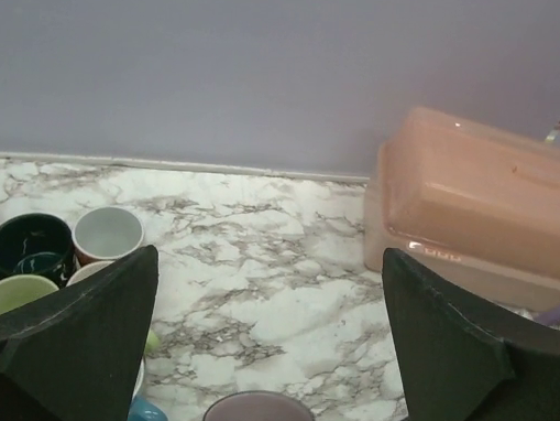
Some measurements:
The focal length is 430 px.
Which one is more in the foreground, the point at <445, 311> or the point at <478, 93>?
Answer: The point at <445, 311>
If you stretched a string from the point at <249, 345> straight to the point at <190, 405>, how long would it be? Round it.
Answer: Roughly 4 inches
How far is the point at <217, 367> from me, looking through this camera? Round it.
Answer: Roughly 22 inches
